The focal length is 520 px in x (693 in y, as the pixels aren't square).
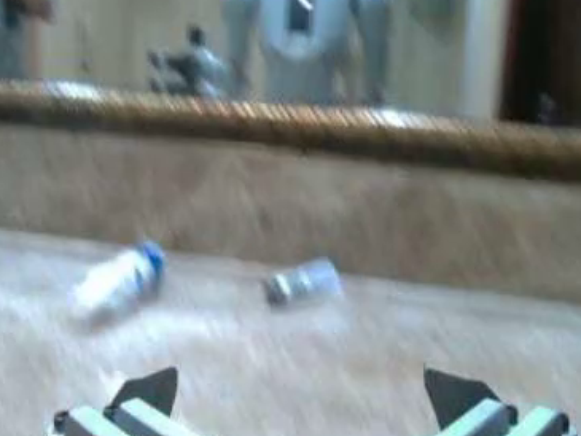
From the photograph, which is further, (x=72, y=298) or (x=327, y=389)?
(x=72, y=298)

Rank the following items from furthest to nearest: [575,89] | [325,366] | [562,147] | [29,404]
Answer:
[575,89]
[562,147]
[325,366]
[29,404]

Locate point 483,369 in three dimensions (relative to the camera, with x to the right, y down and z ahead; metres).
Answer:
(0.197, 0.117, 0.538)

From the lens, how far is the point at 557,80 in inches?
62.52

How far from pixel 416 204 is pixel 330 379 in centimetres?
28.0

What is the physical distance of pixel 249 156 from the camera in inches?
28.68

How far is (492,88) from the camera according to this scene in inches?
71.13

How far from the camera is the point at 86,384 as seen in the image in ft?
1.498

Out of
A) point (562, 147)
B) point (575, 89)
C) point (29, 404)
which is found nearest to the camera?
point (29, 404)

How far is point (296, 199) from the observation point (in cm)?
72.8

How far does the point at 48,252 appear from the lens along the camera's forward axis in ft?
2.400

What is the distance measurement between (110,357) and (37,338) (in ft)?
0.278

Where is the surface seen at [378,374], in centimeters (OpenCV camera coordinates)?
(8.6, 11.6, 51.6)

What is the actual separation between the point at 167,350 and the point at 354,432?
20.0 cm

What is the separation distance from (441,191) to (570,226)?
170 mm

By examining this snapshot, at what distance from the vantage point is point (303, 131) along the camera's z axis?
0.705 m

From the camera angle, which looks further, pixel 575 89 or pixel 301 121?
pixel 575 89

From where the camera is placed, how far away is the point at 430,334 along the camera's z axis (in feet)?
1.970

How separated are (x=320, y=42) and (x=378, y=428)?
117.7cm

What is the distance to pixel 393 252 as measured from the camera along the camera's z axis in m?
0.722

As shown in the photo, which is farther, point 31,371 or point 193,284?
point 193,284

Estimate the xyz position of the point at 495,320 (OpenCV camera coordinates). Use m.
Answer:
(0.253, 0.095, 0.648)

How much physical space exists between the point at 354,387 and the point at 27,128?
57.4cm
